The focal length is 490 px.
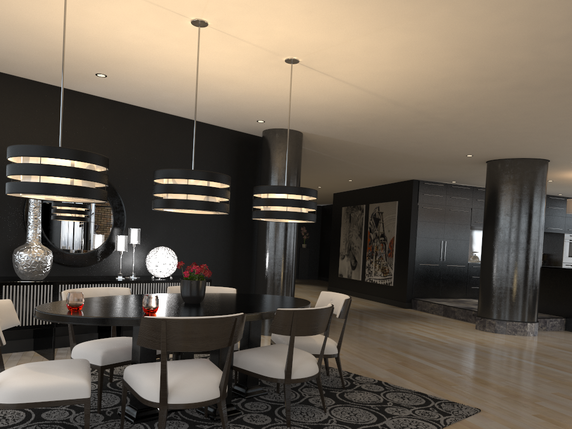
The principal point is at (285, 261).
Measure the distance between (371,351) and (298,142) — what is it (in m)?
2.88

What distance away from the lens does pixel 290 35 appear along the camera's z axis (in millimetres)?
3575

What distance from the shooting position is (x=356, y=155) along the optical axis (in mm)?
8055

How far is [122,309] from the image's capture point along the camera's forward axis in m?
3.02

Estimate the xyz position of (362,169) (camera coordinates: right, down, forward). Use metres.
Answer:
(1.46, -1.77, 9.44)

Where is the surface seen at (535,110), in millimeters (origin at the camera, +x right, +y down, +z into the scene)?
(2587, -1561, 5103)

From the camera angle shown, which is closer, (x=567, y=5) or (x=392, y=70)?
(x=567, y=5)

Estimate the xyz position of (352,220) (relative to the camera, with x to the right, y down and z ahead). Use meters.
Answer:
(1.71, -1.06, 12.67)

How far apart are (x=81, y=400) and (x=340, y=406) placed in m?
1.89

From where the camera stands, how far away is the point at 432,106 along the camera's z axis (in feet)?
16.9

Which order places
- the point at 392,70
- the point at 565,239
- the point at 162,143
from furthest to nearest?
1. the point at 565,239
2. the point at 162,143
3. the point at 392,70

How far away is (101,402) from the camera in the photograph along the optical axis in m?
3.32

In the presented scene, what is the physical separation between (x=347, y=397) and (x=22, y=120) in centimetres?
409

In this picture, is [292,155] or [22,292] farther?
[292,155]

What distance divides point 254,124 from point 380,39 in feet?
9.62

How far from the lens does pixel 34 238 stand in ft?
15.2

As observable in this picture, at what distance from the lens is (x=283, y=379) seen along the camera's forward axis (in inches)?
130

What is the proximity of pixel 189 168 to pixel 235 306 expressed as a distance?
3.25m

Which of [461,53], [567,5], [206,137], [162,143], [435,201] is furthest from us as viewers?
[435,201]

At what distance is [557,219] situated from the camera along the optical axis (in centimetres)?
1187

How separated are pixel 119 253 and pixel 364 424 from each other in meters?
3.56

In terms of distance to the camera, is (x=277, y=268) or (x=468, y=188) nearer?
(x=277, y=268)

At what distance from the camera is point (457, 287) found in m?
10.9
